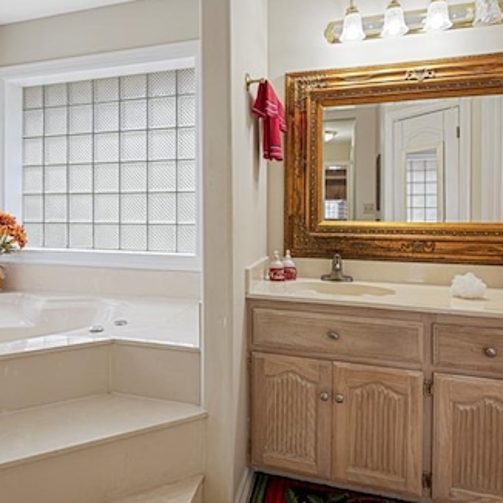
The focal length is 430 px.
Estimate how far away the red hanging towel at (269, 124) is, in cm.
203.9
